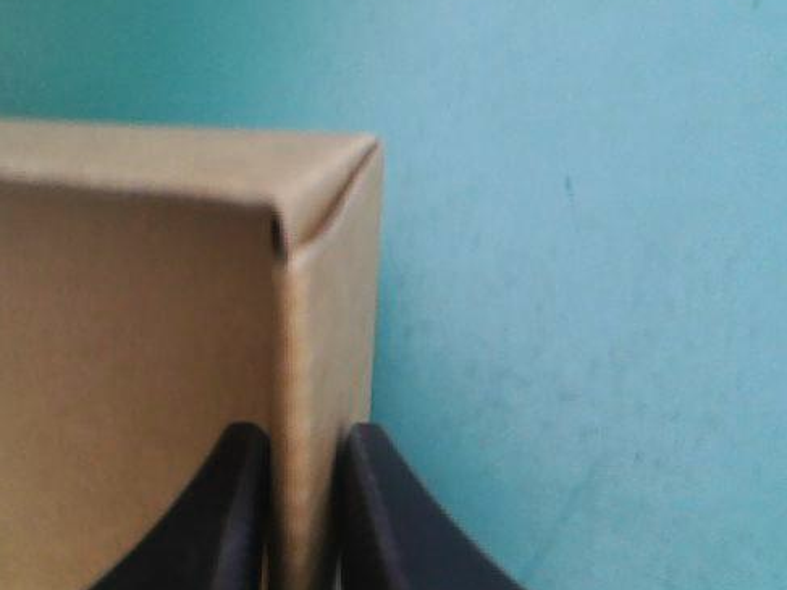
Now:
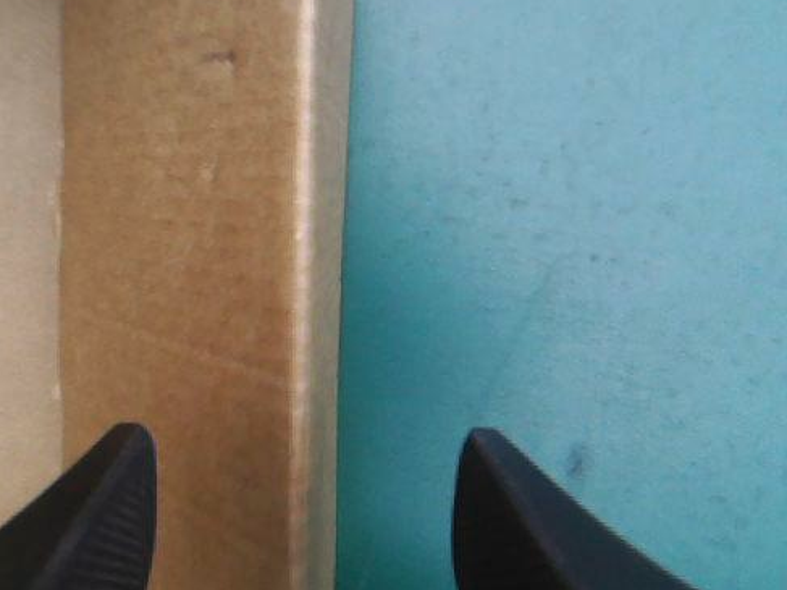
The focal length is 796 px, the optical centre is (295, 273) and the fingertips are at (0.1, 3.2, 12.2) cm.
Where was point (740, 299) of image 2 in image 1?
[782, 516]
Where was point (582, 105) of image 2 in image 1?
[630, 316]
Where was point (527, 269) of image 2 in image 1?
[572, 460]
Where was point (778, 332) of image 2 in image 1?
out of view
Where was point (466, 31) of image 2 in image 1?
[524, 240]
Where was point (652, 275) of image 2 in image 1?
[694, 481]
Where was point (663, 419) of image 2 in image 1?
out of view
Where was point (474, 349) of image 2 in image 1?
[517, 532]
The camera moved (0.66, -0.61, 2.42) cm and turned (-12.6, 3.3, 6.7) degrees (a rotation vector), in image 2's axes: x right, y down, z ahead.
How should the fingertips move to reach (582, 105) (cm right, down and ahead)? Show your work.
Match in image 1: (630, 316)
Lens distortion: small
Without the rotation = (630, 316) rotated by (12.6, -3.3, -6.7) degrees = (575, 104)
Disparity in x = 575 - 582 = -7 px, too small to triangulate
Depth ≈ 22.3 cm
Right of the camera = (x - centre x) * depth / focal length = (582 - 295) * 22.3 / 796 = 8.0 cm
Down from the camera = (y - centre y) * depth / focal length = (105 - 273) * 22.3 / 796 = -4.7 cm
Offset = (right, down, depth) - fingertips = (8.0, -4.7, 22.3) - (0.1, 3.2, 12.2) = (7.9, -7.9, 10.1) cm
Would closing now pinch that exact spot? no
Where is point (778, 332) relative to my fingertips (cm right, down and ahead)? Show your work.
Match in image 1: out of view, so can't triangulate
Depth ≈ 22.0 cm
Right of the camera ≈ 13.2 cm
Down from the camera ≈ 1.6 cm
Offset = (right, down, depth) - fingertips = (13.2, 1.6, 22.0) - (0.1, 3.2, 12.2) = (13.1, -1.6, 9.8) cm
Would closing now pinch that exact spot? no
